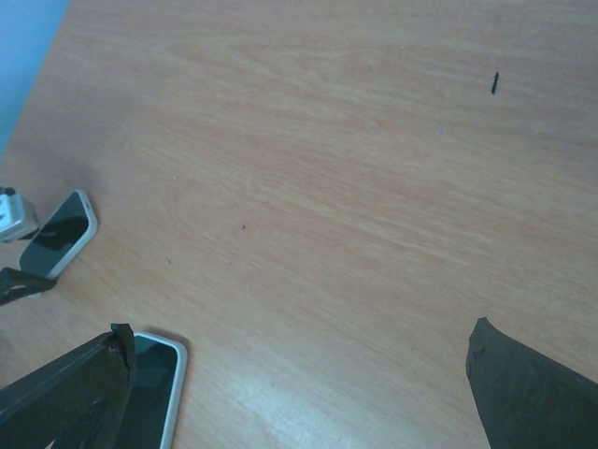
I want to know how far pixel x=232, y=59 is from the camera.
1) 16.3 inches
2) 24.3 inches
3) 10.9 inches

1) 16.3 inches

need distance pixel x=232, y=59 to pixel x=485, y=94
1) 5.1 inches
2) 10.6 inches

2) 10.6 inches

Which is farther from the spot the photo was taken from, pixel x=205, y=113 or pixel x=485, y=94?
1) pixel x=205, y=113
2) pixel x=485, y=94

1) pixel x=205, y=113

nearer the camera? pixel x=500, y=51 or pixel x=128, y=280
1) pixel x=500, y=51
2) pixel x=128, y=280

1) pixel x=500, y=51

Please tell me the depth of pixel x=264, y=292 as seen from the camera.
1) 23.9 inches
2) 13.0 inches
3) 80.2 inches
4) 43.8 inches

2) 13.0 inches

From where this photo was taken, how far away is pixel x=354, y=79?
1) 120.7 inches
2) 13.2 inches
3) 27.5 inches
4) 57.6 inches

2) 13.2 inches

